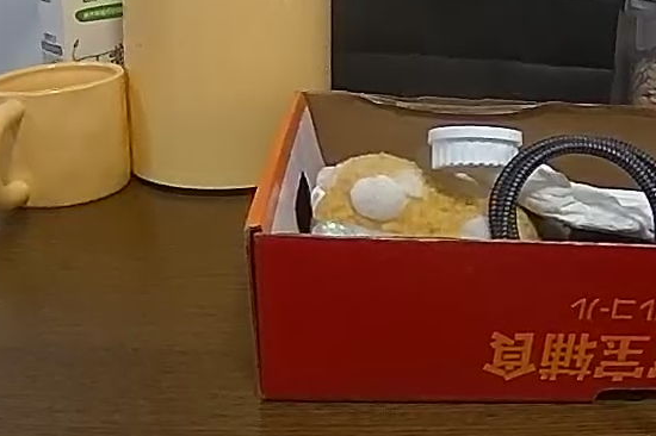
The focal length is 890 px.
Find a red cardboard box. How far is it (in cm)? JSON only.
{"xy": [351, 318], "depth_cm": 32.6}
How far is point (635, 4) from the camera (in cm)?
64.3
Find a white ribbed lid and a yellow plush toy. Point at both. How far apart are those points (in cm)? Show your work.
White ribbed lid: pixel (451, 145), depth ≈ 36.9 cm
Yellow plush toy: pixel (371, 194), depth ≈ 37.4 cm
Gap across the image ≈ 3.9 cm
Depth gap = 37.4 − 36.9 = 0.5 cm
Straight-line distance = √(gap across the image² + depth gap²) = √(3.9² + 0.5²) = 3.9 cm
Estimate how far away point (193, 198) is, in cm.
54.8
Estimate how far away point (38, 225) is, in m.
0.507
